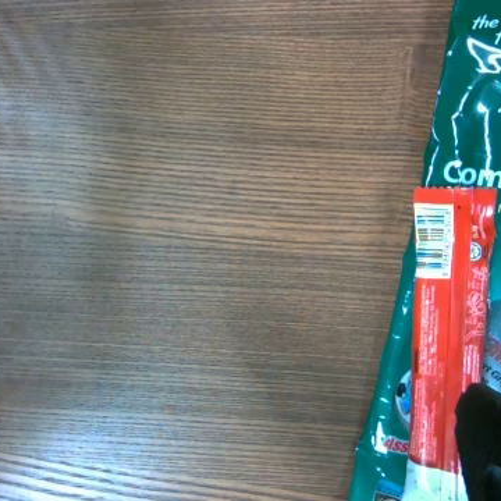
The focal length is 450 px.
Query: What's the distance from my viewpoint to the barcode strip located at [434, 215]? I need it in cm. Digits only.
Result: 19.3
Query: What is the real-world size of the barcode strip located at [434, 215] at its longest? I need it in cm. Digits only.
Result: 3.1
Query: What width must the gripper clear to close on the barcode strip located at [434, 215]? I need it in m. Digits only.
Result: 0.014
